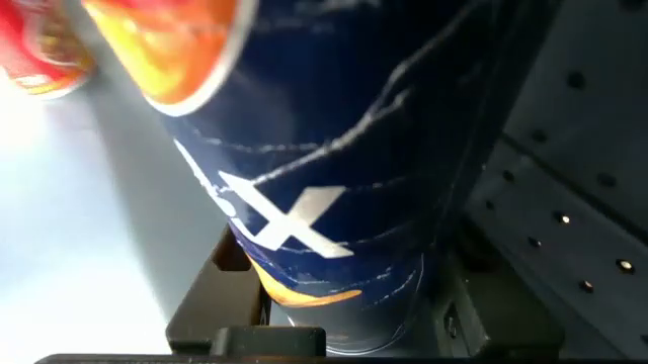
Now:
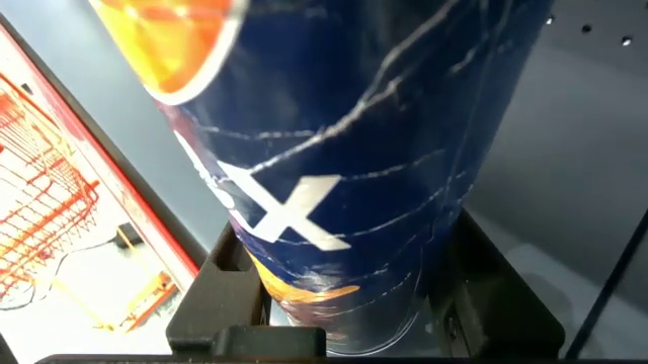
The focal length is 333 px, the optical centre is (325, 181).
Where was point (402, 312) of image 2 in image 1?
on the gripper
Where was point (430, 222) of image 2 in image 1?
on the gripper
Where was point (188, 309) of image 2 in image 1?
on the gripper
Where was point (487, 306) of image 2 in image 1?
on the gripper
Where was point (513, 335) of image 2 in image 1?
on the gripper
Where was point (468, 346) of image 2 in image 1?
on the gripper
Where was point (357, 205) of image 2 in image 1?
on the gripper
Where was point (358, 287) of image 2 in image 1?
on the gripper
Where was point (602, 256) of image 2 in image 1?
out of view
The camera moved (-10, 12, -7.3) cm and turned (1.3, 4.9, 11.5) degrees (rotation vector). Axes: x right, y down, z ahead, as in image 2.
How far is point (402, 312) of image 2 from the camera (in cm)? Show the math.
Same point in image 1: it moves with the camera, so can't triangulate
Depth by eye ≈ 9.6 cm
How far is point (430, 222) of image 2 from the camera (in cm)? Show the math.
Same point in image 1: it moves with the camera, so can't triangulate
Depth by eye ≈ 6.3 cm
